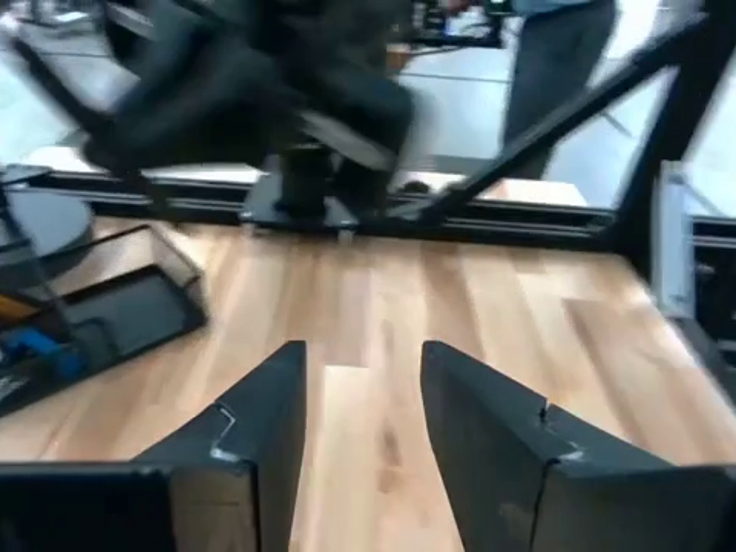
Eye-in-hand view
Input: depth from camera for the point at <43, 431>
In cm, please. Just the number.
Output: 32.5
Input: depth from camera for the point at <407, 336>
In cm, please. Just the number.
Output: 44.0
Input: depth from camera for the point at <614, 236>
In cm, please. Just the number.
Output: 57.0
Input: depth from camera for the point at <310, 411>
In cm, please. Just the number.
Output: 36.3
Input: depth from camera for the point at <400, 324>
In cm, please. Just the number.
Output: 45.3
Input: depth from camera for the point at <448, 206>
In cm, please. Just the number.
Output: 55.5
Input: Find the depth of the point at <371, 400>. In cm, please. Just the number.
Output: 37.7
